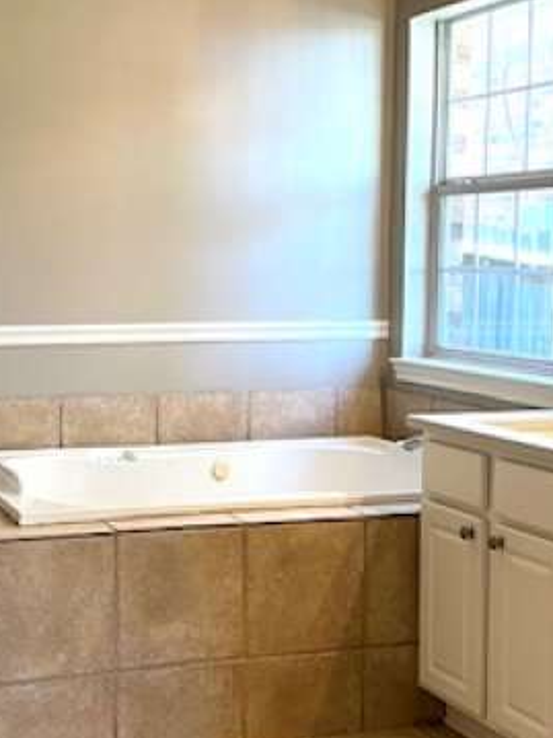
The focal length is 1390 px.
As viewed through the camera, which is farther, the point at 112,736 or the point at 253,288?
the point at 253,288

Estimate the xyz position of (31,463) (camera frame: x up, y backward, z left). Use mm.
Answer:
(-263, -3833, 682)

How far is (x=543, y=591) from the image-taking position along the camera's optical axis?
118 inches

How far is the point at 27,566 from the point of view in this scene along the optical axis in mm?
3179

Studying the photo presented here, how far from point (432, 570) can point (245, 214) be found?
1.32 meters

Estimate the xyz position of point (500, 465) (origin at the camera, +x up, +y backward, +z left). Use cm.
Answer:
(-22, -314, -50)

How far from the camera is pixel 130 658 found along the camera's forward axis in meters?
3.28

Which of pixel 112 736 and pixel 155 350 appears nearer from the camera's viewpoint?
pixel 112 736

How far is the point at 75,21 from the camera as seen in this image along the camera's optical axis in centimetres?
392

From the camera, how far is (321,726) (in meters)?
3.49

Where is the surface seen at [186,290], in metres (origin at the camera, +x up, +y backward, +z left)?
(0.23, -4.14, 0.27)

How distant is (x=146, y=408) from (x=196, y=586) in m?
0.89

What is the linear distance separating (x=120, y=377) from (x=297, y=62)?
1101 mm

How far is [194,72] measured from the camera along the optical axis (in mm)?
4096

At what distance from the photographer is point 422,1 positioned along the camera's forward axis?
4209mm

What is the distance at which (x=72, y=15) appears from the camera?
3920mm

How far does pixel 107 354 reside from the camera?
13.3 feet

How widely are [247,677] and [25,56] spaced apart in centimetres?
181

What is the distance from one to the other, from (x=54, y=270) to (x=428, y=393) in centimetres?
118

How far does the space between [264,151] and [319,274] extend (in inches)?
16.6

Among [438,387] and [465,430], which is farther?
[438,387]
